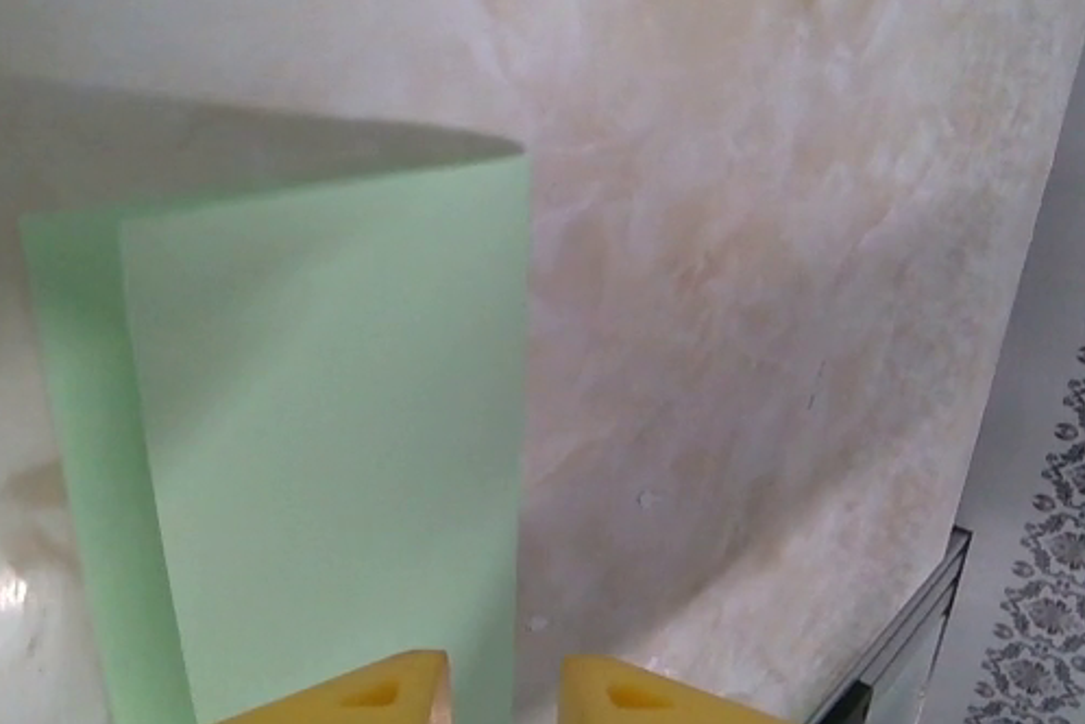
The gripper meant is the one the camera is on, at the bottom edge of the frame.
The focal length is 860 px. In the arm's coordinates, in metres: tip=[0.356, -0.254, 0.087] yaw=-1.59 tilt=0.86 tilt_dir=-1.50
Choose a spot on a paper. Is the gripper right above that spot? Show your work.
Paper: at (286, 365)
Where the gripper would land: (170, 487)
Gap right in the image ≈ 0.024 m
Gap up in the image ≈ 0.014 m
Image right, in the arm's axes = (cos(yaw), sin(yaw)) = (cos(-1.59), sin(-1.59)) = (-0.019, -1.000)
Image up, in the arm's axes = (-sin(yaw), cos(yaw)) = (1.000, -0.019)
Move = gap right × image right + gap up × image up = 0.024 × (-0.019, -1.000) + 0.014 × (1.000, -0.019) = (0.014, -0.024) m
New position = tip + move = (0.356, -0.254) + (0.014, -0.024) = (0.370, -0.278) m
Length of the move = √(0.014² + (-0.024)²) = 0.028 m
Lined up (within 0.02 m)? 0.028 ≥ 0.02, so no
